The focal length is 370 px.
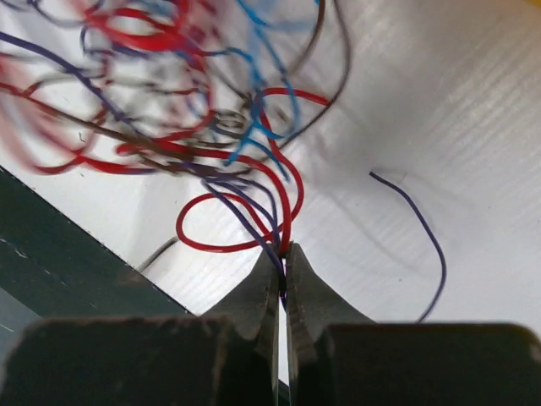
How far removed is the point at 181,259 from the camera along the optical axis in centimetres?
23.3

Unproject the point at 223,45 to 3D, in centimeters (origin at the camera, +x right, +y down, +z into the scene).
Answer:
(-2.1, -6.9, 15.9)

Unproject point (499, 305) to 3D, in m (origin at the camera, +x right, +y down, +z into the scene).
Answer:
(0.114, 0.051, 0.174)

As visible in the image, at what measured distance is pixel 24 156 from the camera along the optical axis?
235 millimetres

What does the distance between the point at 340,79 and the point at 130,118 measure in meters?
0.112

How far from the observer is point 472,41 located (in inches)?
5.07

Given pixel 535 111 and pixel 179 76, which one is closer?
pixel 535 111

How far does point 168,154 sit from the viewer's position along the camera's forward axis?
0.644 ft

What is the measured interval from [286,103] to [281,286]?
3.57 inches

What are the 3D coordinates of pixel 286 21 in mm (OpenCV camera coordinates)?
(7, -74, 147)

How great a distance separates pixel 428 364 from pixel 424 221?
15.0cm

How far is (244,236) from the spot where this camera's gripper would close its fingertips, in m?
0.061

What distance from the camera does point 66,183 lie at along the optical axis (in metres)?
0.234

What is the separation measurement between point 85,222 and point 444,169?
0.221 metres

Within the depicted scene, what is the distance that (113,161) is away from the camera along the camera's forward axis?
0.696 feet

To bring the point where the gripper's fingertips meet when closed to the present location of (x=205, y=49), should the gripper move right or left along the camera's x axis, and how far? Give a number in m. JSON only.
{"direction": "left", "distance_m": 0.032}

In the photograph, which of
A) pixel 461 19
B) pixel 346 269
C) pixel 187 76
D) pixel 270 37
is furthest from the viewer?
pixel 346 269

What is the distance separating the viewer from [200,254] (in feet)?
0.737

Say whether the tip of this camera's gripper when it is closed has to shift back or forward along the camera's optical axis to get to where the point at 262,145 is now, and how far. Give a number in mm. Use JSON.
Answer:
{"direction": "forward", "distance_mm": 26}

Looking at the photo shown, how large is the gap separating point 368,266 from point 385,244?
0.68 inches

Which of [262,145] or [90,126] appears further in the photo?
[90,126]

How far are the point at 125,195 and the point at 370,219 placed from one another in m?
0.145

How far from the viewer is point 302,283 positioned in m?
0.096

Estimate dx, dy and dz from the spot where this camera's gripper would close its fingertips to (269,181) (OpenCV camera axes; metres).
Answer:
(-0.004, -0.029, 0.035)

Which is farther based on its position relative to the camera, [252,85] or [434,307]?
[434,307]

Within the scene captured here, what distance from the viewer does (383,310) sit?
199 mm

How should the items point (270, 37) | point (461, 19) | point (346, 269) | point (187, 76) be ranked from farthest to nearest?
point (346, 269), point (187, 76), point (270, 37), point (461, 19)
